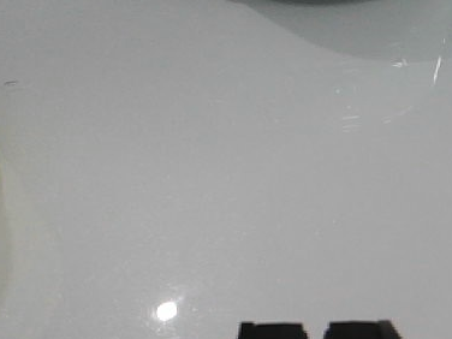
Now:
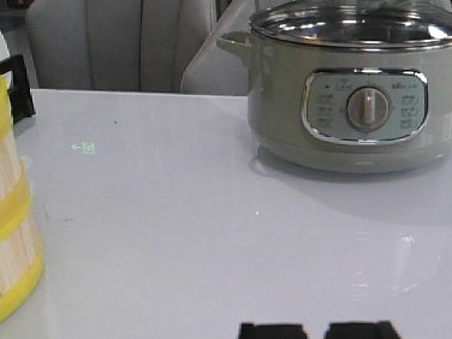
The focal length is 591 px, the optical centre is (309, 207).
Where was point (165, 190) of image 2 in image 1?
[117, 32]
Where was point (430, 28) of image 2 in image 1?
out of view
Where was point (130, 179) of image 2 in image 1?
[75, 19]
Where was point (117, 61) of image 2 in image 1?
out of view
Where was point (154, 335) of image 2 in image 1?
[128, 231]
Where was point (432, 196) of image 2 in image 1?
[429, 16]
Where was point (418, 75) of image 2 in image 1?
out of view
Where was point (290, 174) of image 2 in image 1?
out of view
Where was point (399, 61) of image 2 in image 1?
out of view
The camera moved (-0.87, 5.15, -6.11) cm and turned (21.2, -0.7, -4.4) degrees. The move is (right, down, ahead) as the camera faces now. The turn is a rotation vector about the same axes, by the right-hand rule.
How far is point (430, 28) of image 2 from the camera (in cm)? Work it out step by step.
In image 1: out of view, so can't triangulate
Depth by eye: about 61.0 cm
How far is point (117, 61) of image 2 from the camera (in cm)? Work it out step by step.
In image 1: out of view, so can't triangulate
Depth by eye: about 158.1 cm
